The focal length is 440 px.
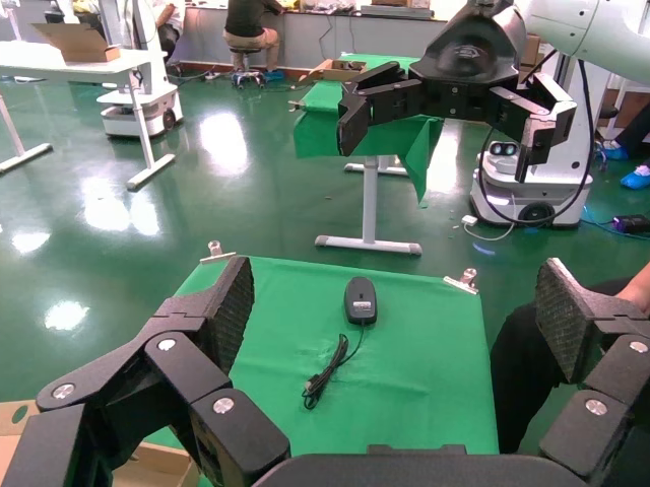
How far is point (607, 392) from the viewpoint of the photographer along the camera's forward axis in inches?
3.26

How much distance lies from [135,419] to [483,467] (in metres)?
0.08

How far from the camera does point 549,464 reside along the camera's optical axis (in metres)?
0.07

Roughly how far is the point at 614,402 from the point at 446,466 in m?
0.04

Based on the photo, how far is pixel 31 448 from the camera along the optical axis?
0.08 metres

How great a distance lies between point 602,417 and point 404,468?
3.9cm

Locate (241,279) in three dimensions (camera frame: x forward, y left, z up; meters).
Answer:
(0.145, 0.026, -0.012)

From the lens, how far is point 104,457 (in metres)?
0.10

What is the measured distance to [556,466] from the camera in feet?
0.22

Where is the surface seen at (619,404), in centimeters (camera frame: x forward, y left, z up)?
(7.9, -5.6, -3.1)

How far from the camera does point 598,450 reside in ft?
0.23

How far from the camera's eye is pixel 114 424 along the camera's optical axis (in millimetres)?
100

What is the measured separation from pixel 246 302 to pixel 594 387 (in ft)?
0.34

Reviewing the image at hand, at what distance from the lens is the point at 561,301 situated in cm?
12.8

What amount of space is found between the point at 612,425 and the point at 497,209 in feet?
7.89

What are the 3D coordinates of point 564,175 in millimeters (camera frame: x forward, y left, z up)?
(2187, -1245, 358)

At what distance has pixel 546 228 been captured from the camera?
89.68 inches
